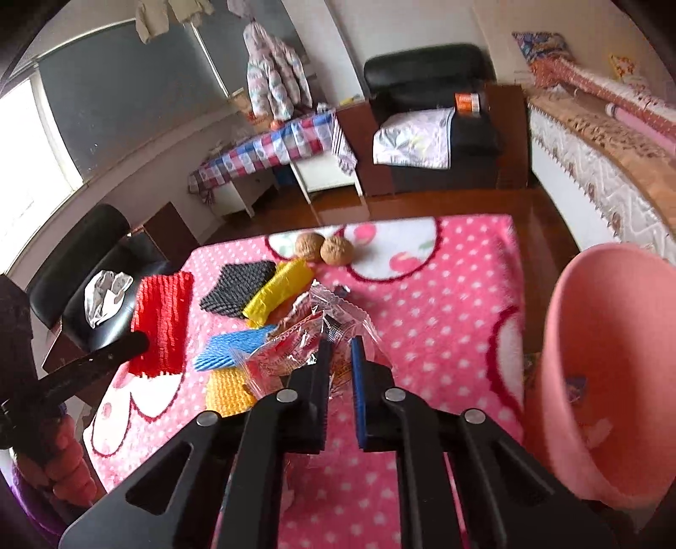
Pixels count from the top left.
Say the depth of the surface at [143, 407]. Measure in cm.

23.1 cm.

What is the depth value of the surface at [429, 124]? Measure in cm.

100.8 cm.

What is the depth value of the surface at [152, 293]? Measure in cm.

18.5 cm.

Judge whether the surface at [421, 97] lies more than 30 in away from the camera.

Yes.

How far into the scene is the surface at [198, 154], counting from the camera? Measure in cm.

172.0 cm.

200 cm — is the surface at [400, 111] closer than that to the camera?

Yes.

